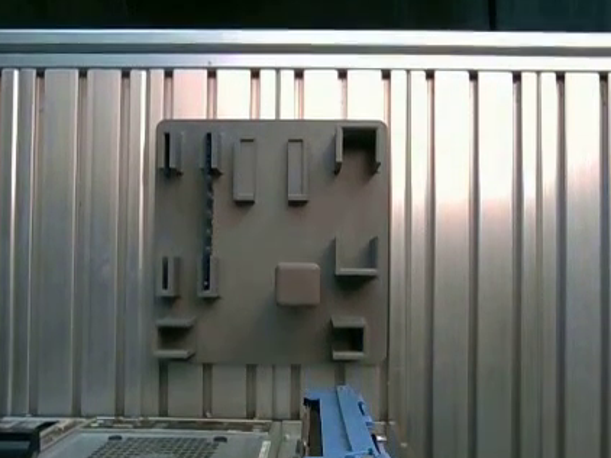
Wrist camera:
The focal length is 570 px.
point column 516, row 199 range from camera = 52cm
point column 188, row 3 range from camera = 141cm
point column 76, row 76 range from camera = 54cm
